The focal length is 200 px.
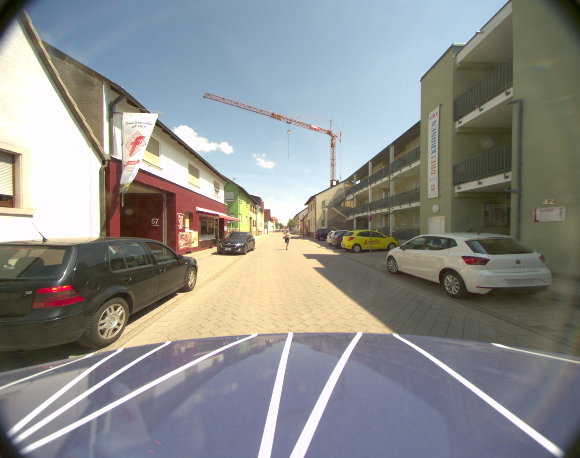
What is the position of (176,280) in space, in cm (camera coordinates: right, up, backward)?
(-254, -110, -452)

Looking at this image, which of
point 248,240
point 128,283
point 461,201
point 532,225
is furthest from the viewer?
point 248,240

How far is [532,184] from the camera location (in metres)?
6.54

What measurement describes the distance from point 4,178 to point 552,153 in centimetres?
1441

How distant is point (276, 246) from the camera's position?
65.2 feet

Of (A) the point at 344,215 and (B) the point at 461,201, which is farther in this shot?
(A) the point at 344,215

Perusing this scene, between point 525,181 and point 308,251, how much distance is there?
11758mm

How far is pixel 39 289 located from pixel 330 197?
33.9 metres

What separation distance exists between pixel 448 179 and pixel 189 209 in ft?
46.8

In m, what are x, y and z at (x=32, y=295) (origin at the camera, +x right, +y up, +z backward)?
(-2.80, -0.70, -2.21)

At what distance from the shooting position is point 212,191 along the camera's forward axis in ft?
56.1

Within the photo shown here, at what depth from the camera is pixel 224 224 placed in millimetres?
19834

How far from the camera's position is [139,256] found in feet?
12.1

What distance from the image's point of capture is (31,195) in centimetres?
498

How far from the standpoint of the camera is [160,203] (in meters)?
10.9

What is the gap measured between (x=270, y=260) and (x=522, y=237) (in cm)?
1005

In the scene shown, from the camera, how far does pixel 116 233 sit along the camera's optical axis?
23.7 feet

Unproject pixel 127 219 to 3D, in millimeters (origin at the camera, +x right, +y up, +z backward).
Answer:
(-8723, 604, -10874)

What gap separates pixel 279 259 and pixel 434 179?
368 inches

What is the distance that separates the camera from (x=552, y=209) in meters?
6.08

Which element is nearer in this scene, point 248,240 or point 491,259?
point 491,259

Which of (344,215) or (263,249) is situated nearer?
(263,249)

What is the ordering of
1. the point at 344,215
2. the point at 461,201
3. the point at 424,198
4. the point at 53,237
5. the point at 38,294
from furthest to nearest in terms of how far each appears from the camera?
the point at 344,215
the point at 424,198
the point at 461,201
the point at 53,237
the point at 38,294
